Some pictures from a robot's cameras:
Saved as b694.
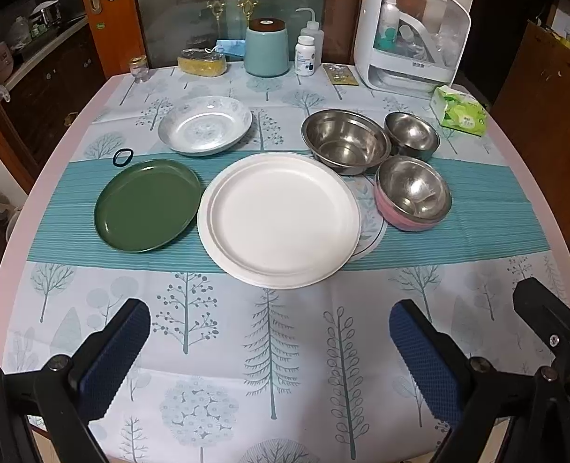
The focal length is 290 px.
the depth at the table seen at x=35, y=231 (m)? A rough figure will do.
approx. 0.36 m
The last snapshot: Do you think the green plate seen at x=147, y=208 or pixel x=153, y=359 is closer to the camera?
pixel x=153, y=359
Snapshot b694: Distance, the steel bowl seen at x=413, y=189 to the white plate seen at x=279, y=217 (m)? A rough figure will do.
approx. 0.21 m
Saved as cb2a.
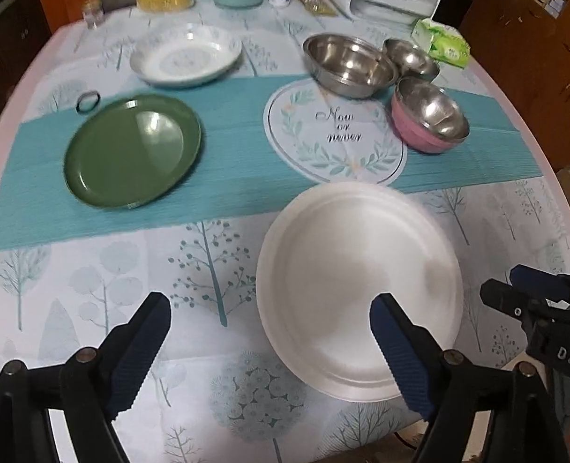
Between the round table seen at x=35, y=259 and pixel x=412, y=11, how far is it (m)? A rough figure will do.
approx. 0.84 m
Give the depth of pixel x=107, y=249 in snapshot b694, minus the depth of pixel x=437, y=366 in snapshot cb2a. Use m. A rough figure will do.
0.29 m
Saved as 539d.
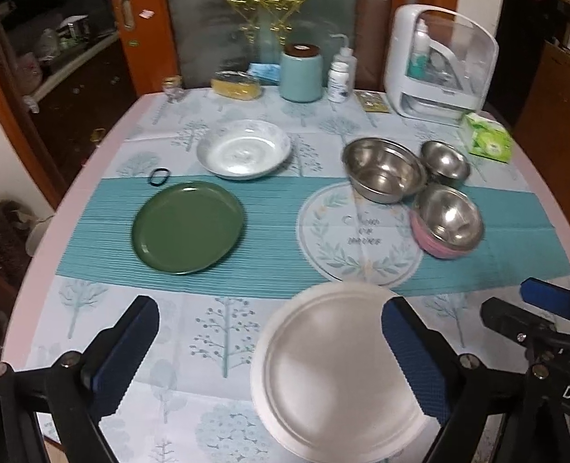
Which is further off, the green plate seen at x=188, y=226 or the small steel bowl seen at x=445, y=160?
the small steel bowl
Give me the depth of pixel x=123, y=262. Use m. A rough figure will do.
approx. 0.38 m
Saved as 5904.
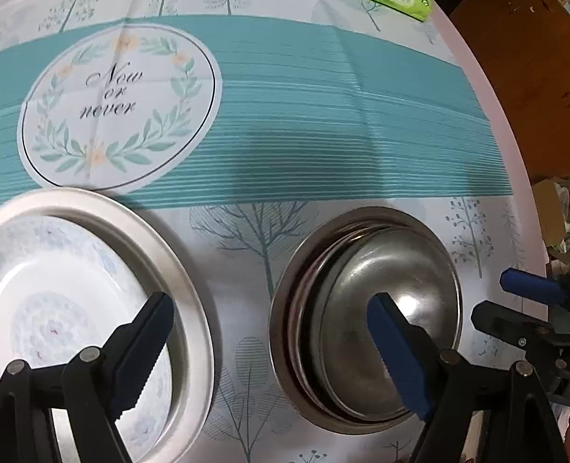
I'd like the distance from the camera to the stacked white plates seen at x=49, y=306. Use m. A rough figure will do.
approx. 0.14 m
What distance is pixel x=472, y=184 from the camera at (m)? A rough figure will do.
approx. 0.29 m
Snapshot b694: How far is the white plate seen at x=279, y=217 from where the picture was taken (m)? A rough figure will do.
approx. 0.41 m
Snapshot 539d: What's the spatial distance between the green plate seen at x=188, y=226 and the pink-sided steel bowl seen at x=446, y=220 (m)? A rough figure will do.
approx. 0.40 m
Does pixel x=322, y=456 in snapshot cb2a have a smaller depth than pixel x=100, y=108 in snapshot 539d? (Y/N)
Y
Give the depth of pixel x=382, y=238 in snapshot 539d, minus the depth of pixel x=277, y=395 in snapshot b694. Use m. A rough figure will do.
0.14 m
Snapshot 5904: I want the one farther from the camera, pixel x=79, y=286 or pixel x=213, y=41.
pixel x=213, y=41
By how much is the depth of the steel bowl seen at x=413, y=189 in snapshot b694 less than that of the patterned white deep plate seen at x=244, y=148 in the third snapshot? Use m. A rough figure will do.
0.13 m
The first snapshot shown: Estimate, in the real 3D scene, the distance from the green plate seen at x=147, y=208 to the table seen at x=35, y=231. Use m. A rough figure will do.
approx. 0.23 m
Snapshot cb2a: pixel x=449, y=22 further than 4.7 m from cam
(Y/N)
N
